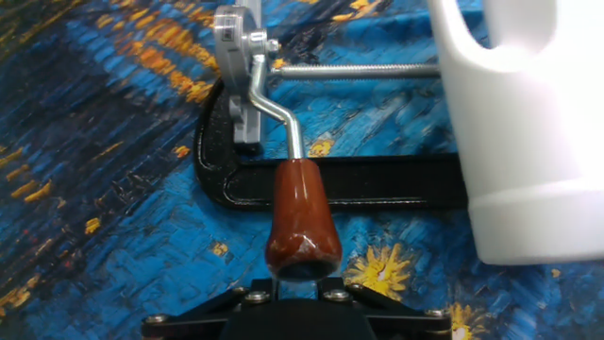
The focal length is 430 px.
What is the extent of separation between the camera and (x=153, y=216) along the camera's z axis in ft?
1.255

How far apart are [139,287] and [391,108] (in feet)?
0.887

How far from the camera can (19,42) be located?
45.5 centimetres

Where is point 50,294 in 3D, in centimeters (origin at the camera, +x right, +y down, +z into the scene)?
(-22.2, 11.2, 37.3)

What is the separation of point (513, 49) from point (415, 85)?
11.3cm

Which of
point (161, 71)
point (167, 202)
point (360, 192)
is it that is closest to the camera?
point (360, 192)

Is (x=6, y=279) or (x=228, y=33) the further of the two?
(x=6, y=279)

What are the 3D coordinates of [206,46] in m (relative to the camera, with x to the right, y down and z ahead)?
(-0.099, -0.119, 0.427)

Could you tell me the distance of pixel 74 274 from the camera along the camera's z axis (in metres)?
0.376

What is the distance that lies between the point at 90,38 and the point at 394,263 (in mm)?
378

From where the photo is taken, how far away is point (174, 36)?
0.436 meters

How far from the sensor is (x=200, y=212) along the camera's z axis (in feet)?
1.243

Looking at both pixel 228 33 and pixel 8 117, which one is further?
pixel 8 117

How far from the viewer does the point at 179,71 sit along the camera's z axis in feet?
1.386

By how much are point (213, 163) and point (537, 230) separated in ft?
0.834

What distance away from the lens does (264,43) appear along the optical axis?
0.353 metres

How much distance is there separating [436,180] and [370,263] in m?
0.087

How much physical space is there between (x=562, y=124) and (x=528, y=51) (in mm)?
54

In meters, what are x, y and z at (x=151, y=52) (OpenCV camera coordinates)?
(-0.155, -0.114, 0.433)

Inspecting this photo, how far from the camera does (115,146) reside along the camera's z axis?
40.6cm

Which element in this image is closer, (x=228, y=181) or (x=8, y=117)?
(x=228, y=181)

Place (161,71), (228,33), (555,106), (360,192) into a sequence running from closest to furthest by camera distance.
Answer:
1. (555,106)
2. (228,33)
3. (360,192)
4. (161,71)

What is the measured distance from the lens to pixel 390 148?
376 millimetres
